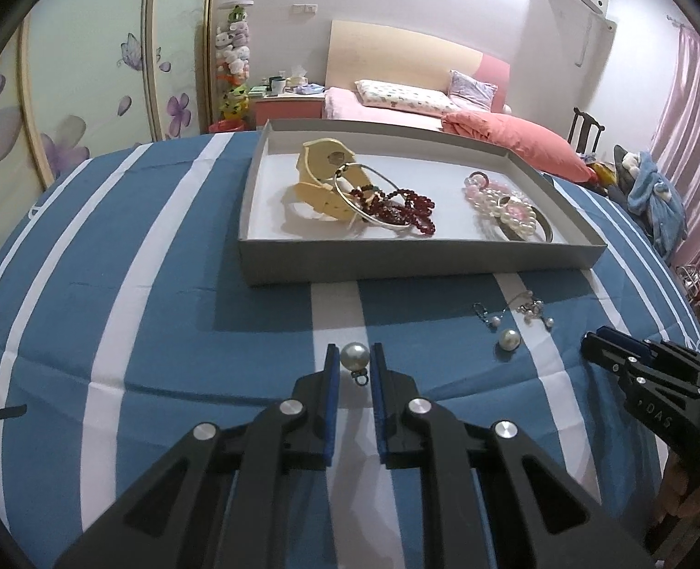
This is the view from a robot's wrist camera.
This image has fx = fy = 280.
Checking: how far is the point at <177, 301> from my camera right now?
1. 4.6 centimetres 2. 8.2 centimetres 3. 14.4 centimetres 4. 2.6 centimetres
3
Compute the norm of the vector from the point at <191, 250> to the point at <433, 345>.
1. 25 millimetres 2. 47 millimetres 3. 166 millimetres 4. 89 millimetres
3
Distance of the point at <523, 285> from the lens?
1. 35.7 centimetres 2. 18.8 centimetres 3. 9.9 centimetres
2
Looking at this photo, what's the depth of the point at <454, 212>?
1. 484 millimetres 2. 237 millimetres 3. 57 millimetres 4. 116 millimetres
2
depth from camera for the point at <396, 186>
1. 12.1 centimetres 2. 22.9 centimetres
2
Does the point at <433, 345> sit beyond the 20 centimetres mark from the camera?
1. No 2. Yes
1
